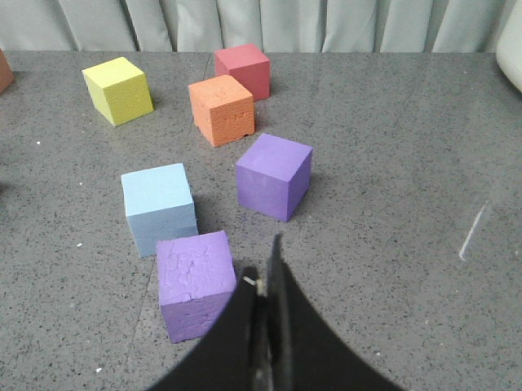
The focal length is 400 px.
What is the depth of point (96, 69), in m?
0.542
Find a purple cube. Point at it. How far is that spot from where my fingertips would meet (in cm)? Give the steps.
Where the fingertips would meet: at (268, 296), depth ≈ 11.7 cm
Purple cube: at (274, 169), depth ≈ 39.5 cm
Forward = object depth - fingertip depth = 39.5 - 11.7 = 27.8 cm
Right of the fingertips ≈ 1.3 cm
Down from the fingertips ≈ -4.9 cm
Total distance = √(forward² + right² + down²) = √(27.8² + 1.3² + (-4.9)²) = 28.3 cm
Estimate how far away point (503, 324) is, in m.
0.341
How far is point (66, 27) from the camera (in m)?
0.693
